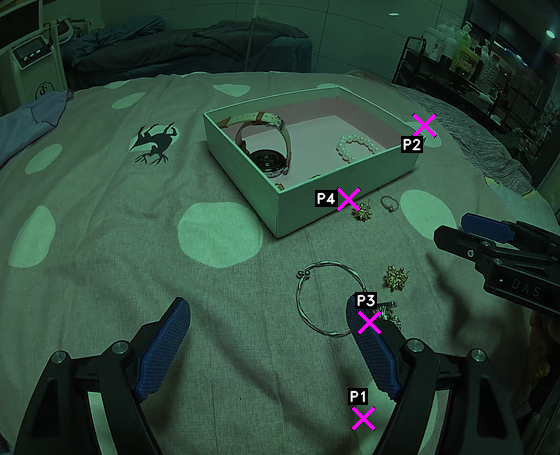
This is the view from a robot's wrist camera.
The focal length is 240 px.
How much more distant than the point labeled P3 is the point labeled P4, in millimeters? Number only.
120

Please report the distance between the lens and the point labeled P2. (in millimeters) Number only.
335

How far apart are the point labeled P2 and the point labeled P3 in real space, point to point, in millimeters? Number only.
388

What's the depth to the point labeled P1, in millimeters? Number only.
103

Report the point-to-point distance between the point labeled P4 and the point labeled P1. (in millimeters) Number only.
173

